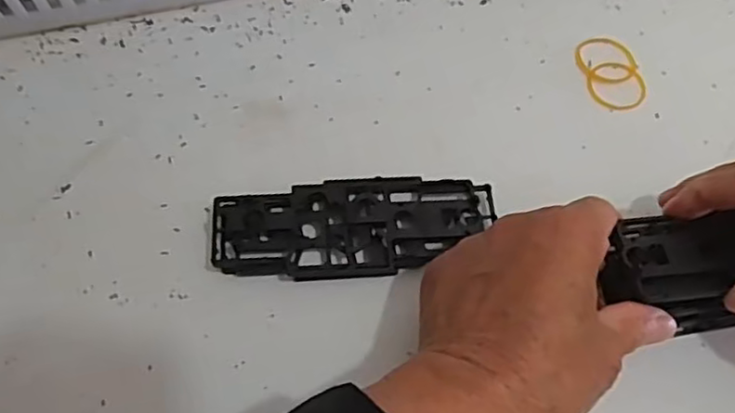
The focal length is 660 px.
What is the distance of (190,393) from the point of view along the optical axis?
278mm

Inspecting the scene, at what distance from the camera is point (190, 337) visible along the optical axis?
288 mm

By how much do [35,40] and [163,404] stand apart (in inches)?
8.29

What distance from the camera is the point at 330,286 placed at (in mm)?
302

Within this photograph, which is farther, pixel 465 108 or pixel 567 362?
pixel 465 108

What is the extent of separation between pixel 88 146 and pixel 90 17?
0.077m

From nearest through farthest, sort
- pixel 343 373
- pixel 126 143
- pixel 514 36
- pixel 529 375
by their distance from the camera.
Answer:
1. pixel 529 375
2. pixel 343 373
3. pixel 126 143
4. pixel 514 36

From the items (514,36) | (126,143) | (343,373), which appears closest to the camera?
(343,373)

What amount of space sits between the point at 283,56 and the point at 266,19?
0.087ft

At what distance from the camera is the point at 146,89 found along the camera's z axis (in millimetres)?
344

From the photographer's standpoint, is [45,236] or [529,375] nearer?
[529,375]

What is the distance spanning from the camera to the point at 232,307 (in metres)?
0.295

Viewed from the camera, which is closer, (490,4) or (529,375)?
(529,375)

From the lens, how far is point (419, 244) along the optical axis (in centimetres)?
30.5

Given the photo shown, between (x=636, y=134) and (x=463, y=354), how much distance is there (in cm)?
18.9

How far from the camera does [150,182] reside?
0.320 meters

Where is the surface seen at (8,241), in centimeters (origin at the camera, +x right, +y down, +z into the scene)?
(-16.5, 1.6, 30.5)

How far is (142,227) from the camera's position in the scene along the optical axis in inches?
12.24

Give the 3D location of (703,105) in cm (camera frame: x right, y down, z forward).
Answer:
(18.0, -5.4, 35.6)

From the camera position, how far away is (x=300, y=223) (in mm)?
309

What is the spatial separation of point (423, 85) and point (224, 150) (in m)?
0.110

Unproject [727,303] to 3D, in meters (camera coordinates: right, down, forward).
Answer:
(0.146, 0.040, 0.269)

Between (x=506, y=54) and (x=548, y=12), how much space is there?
0.131ft
